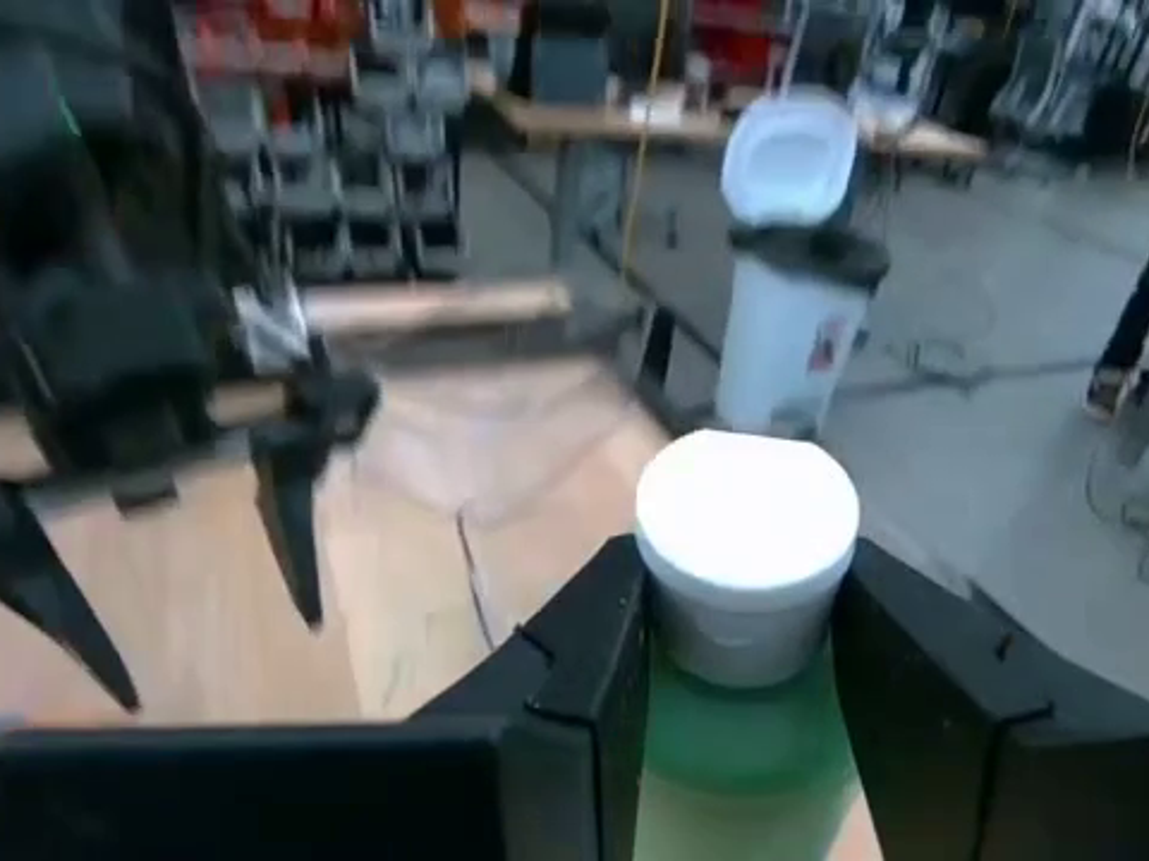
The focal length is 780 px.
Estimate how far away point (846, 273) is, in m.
2.109
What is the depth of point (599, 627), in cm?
7.6
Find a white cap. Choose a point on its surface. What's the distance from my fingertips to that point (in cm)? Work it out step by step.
Where the fingertips would meet: pixel (735, 566), depth ≈ 10.9 cm
White cap: pixel (743, 498), depth ≈ 9.4 cm
Ahead = object depth - fingertip depth = 9.4 - 10.9 = -1.5 cm
Right of the fingertips ≈ 0.0 cm
Down from the fingertips ≈ -1.1 cm
Total distance = sqrt(ahead^2 + right^2 + down^2) = sqrt((-1.5)^2 + 0.0^2 + (-1.1)^2) = 1.9 cm
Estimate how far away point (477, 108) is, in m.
2.335
